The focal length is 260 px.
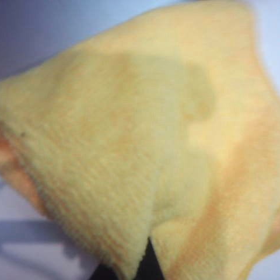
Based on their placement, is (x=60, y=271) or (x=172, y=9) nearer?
(x=172, y=9)

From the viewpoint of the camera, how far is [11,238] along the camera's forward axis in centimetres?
18.4

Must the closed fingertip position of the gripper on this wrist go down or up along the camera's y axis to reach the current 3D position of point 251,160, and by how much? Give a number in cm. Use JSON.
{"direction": "up", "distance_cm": 2.5}

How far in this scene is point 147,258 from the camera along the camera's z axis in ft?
0.27

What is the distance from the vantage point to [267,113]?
0.526 ft

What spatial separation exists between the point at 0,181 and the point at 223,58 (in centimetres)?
16.5

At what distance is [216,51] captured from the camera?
0.529 feet

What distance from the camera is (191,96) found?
15.7 cm

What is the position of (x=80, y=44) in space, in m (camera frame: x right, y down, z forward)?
(-0.034, -0.056, 0.157)

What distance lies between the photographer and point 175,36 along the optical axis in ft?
0.51

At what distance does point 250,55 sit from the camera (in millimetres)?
166

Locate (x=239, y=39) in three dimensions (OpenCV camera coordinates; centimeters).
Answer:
(6.3, -6.4, 16.5)

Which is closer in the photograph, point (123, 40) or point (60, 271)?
point (123, 40)

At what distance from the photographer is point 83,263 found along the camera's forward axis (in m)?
0.18

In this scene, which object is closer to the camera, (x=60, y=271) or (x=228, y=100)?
(x=228, y=100)

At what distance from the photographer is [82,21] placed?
0.16 meters

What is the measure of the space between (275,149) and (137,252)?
0.11 meters

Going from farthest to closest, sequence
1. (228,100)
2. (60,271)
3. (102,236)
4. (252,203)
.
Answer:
(60,271), (228,100), (252,203), (102,236)

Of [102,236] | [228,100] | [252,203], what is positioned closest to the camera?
[102,236]

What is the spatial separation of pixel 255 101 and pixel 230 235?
3.23 inches

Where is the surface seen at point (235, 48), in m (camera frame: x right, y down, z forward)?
(0.060, -0.058, 0.164)

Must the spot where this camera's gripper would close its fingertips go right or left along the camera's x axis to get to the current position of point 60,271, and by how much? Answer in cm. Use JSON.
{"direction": "left", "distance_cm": 5.1}

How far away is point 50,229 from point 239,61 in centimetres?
16.5

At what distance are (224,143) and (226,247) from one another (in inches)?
2.26

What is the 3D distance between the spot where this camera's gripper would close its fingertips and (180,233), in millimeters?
47

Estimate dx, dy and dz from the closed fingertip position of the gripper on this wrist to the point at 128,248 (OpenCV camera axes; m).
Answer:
(-0.002, -0.004, -0.014)

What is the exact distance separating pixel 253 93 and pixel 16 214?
174 millimetres
